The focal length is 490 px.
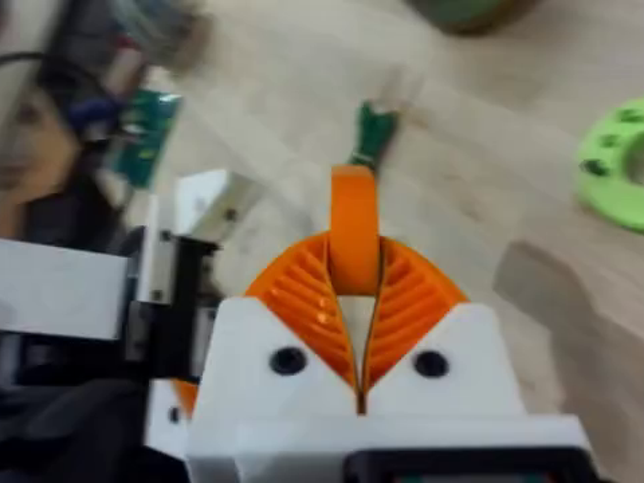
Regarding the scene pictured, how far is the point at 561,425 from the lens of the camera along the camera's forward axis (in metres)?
0.11

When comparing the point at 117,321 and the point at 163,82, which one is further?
the point at 163,82

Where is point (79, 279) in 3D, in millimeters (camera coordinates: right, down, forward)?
(-157, 25, 327)

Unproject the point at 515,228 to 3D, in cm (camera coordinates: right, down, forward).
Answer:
(14.7, -1.0, 36.6)

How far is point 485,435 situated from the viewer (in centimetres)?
11.2

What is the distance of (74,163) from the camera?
141.9cm

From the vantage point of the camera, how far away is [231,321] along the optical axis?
0.516ft

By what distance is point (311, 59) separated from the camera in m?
0.59

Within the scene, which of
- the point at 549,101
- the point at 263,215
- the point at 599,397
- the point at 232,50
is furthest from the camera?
the point at 232,50

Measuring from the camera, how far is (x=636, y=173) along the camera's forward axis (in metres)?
0.32

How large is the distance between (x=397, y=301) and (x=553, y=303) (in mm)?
214

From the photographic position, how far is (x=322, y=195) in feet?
1.71

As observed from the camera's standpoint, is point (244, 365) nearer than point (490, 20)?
Yes

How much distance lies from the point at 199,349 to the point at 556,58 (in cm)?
35.3

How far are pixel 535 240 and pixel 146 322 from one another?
279mm

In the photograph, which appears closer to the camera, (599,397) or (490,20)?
(599,397)

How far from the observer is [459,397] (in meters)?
0.13

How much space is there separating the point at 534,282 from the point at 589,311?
0.04m

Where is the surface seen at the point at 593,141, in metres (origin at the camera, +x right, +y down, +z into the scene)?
(0.185, -0.068, 0.323)

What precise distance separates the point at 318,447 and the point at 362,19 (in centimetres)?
53.2

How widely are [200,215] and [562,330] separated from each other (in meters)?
0.26

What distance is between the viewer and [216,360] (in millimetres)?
145

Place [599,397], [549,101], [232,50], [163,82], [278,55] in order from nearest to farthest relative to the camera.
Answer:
[599,397]
[549,101]
[278,55]
[232,50]
[163,82]
